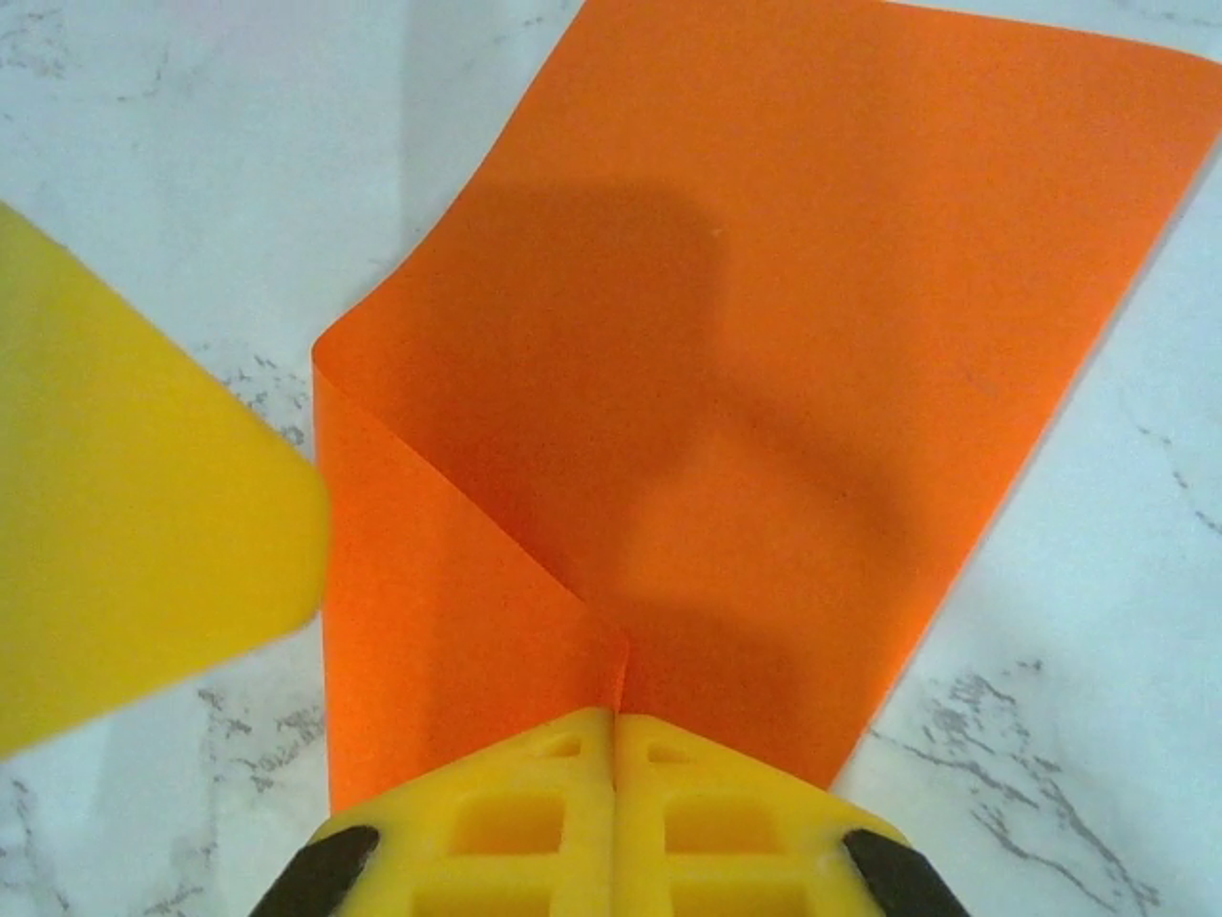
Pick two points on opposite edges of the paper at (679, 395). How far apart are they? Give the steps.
Actual size ≈ 11.2 cm
Edge pixels: (317, 411), (1073, 378)
Apparent size = √((1073 - 317)² + (411 - 378)²) = 757 px
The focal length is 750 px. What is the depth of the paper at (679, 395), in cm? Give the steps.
Distance = focal length · actual size / apparent size = 750 · 11.2 / 757 = 11.1 cm
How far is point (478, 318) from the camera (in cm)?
12.2
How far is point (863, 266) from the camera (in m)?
0.103
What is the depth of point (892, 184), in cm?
10.4
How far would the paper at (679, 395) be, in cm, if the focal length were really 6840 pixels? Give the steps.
Distance = focal length · actual size / apparent size = 6840 · 11.2 / 757 = 101.2 cm
